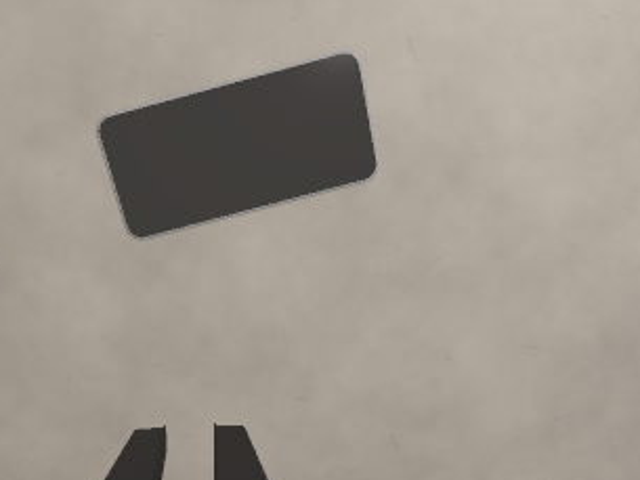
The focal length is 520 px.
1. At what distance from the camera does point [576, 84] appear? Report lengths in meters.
0.336 m from the camera.
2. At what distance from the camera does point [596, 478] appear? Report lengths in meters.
0.382 m from the camera.
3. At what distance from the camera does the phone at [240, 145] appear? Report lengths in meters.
0.290 m from the camera.
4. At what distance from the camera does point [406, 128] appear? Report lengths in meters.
0.318 m from the camera.
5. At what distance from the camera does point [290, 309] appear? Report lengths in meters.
0.319 m from the camera.
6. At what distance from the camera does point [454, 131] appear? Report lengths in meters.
0.324 m from the camera.
